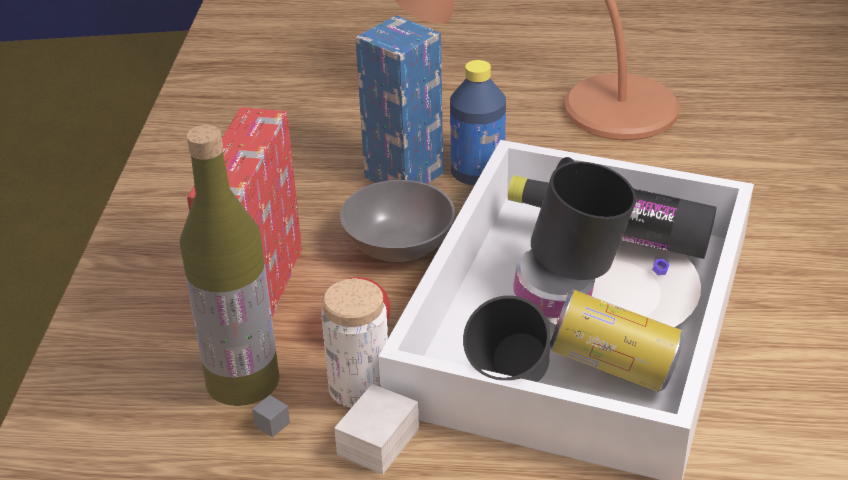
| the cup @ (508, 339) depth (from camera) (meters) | 1.25 |
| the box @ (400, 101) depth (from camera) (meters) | 1.44 |
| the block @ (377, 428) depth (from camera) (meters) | 1.17 |
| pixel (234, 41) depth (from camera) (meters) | 1.85 |
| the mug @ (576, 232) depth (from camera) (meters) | 1.26 |
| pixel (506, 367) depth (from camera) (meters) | 1.24 |
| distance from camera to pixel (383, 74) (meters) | 1.44 |
